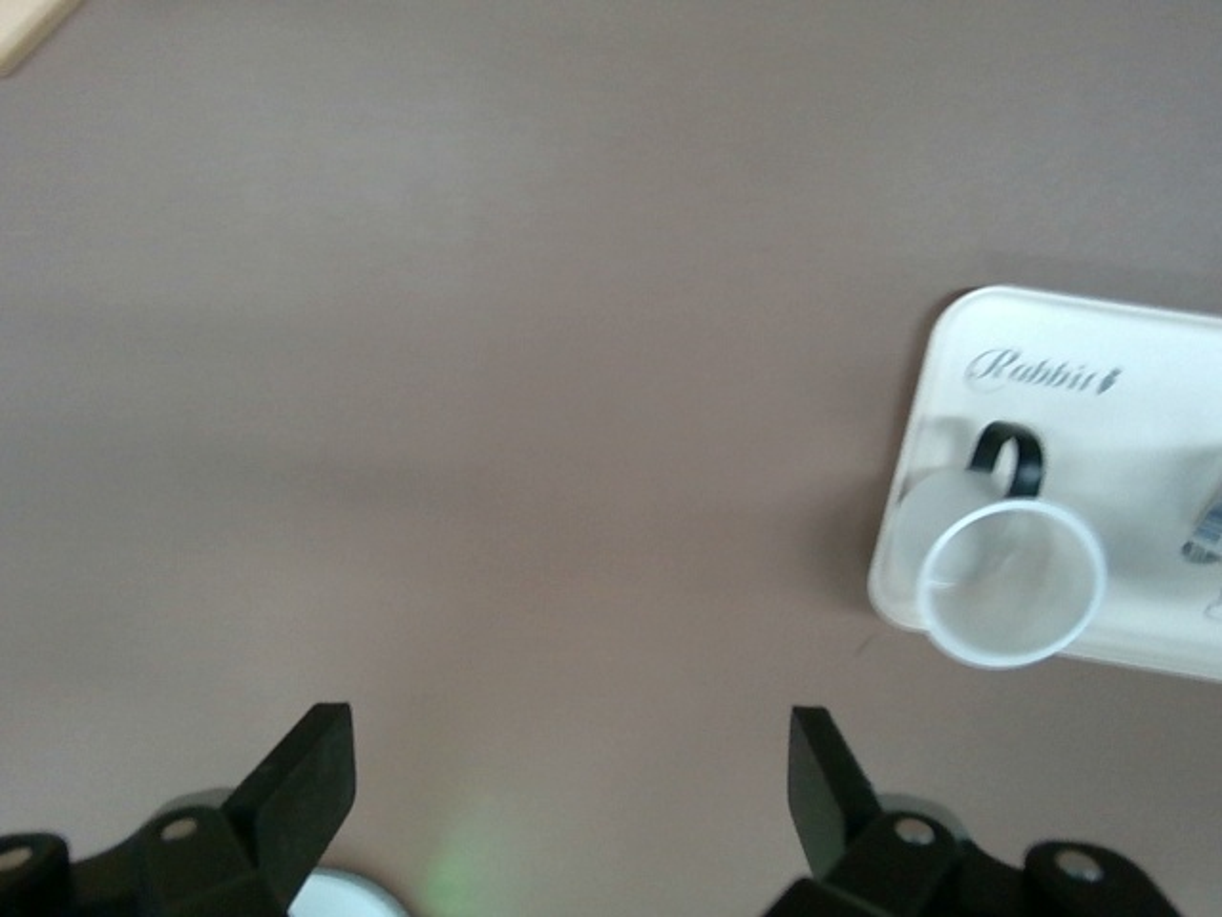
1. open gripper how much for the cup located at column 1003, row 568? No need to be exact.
about 92 millimetres
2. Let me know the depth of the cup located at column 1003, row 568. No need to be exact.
about 471 millimetres
